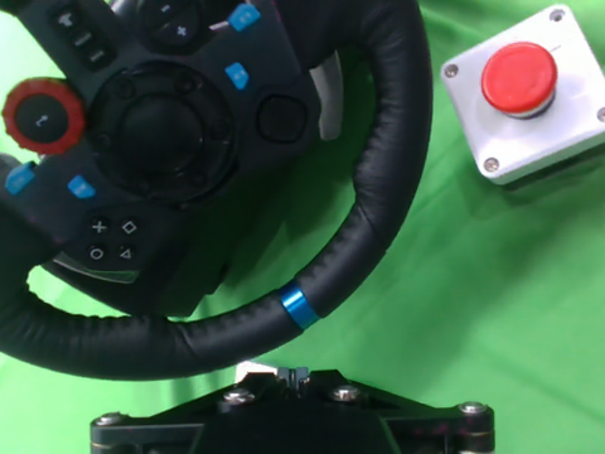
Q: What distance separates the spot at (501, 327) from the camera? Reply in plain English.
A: 36.0 centimetres or so.
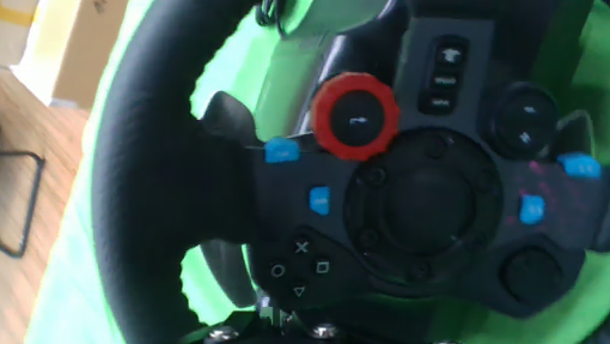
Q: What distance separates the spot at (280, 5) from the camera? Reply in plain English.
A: 47.8 centimetres or so.
